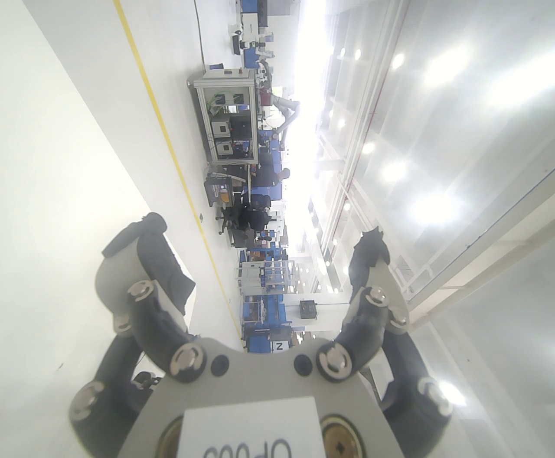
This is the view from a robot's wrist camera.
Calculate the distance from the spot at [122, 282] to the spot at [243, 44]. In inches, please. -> 260 inches.
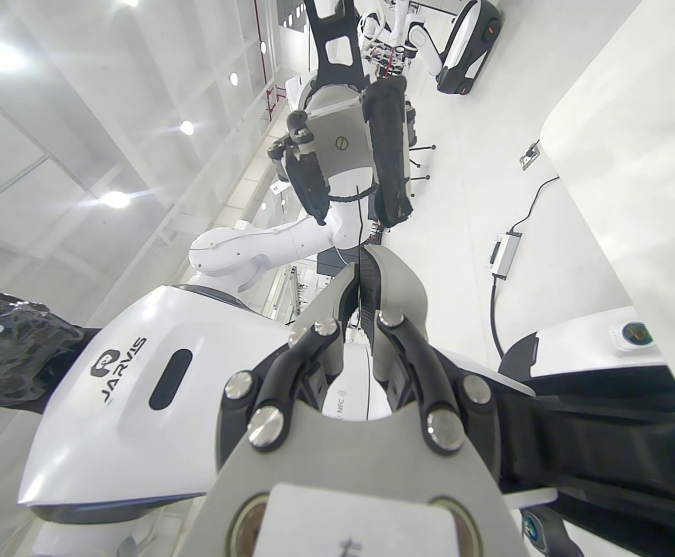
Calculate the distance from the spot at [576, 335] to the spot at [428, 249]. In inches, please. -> 86 inches.
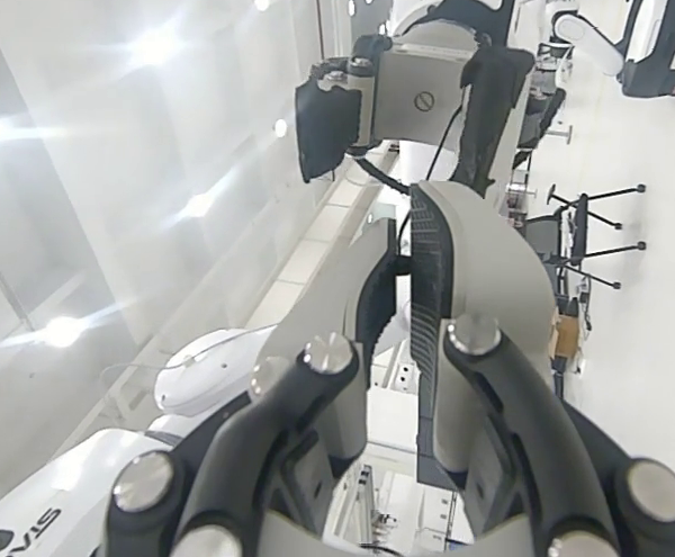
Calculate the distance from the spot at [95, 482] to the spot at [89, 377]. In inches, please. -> 233 inches.
